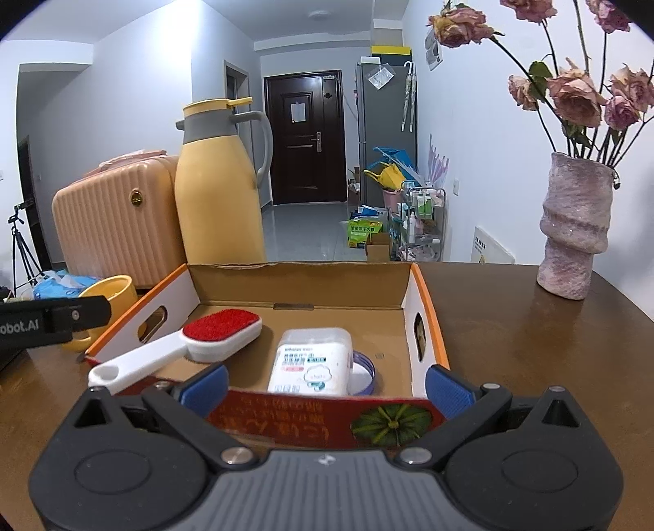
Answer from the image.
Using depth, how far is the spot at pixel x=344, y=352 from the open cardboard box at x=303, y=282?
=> 0.182m
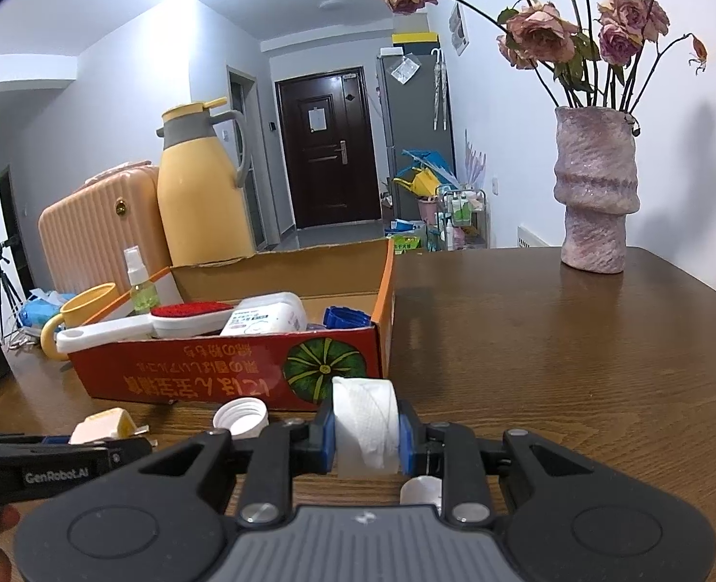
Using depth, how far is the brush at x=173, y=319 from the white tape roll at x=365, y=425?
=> 0.257m
